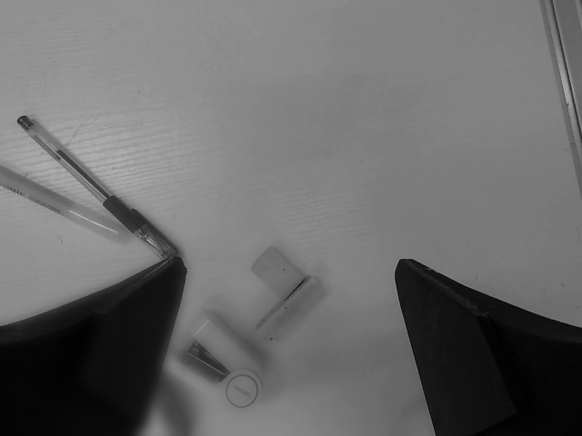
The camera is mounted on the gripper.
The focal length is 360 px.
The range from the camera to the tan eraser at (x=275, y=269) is 0.247 metres.
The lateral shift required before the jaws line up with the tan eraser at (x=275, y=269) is 0.009 metres left.
